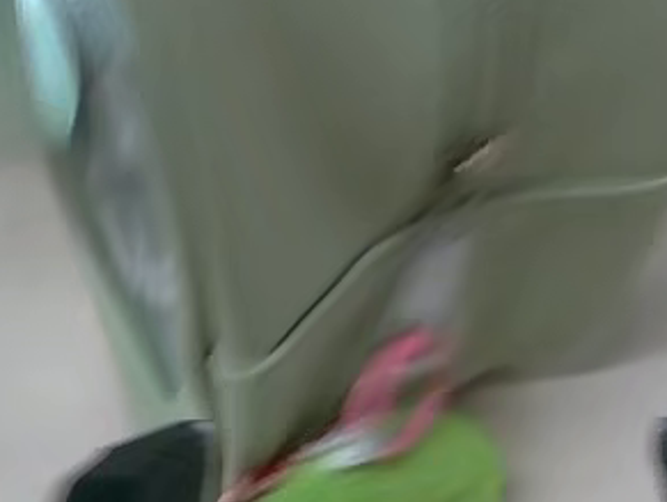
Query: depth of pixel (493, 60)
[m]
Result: 0.109m.
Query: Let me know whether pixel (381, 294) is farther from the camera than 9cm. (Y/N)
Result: Y.
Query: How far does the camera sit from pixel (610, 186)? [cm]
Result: 13.8cm.
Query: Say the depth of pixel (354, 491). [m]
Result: 0.132m.
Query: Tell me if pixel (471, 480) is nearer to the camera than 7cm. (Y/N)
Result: N.
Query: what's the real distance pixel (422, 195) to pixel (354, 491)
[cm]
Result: 4.6cm.
